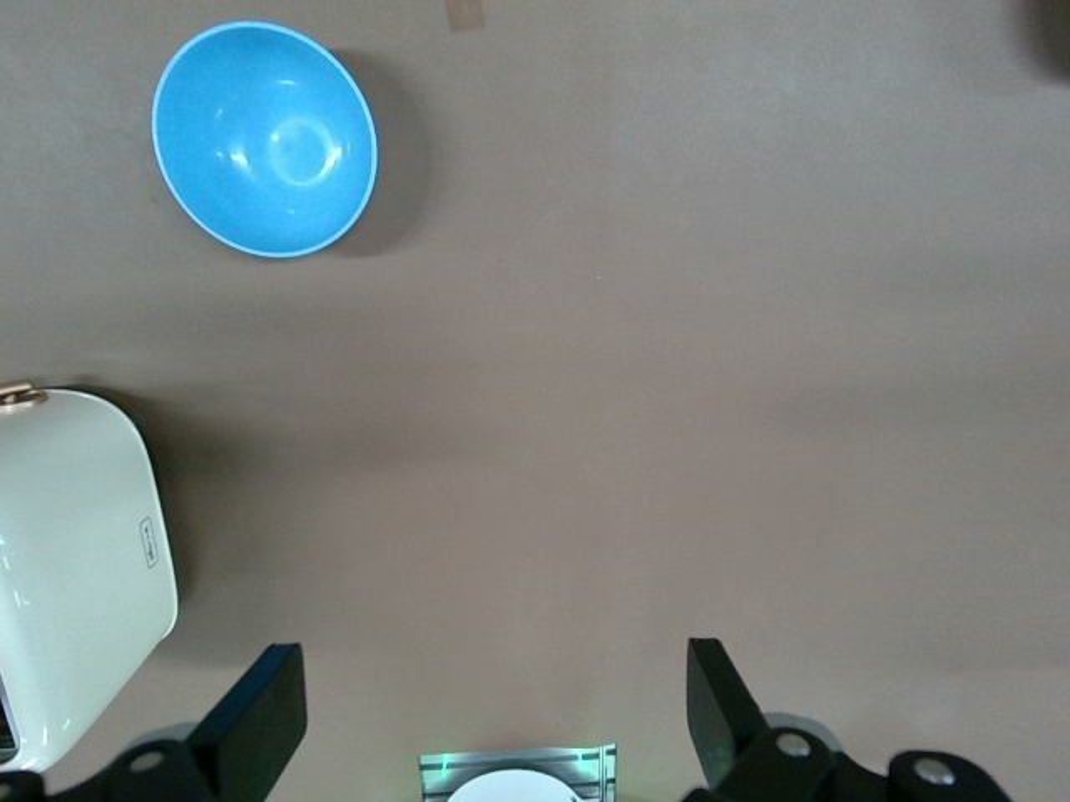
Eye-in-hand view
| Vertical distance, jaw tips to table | 354 mm |
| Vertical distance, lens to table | 489 mm |
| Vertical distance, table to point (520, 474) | 0 mm |
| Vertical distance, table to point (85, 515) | 94 mm |
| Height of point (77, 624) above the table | 125 mm |
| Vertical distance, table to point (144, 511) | 39 mm |
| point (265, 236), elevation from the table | 34 mm |
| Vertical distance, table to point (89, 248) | 0 mm |
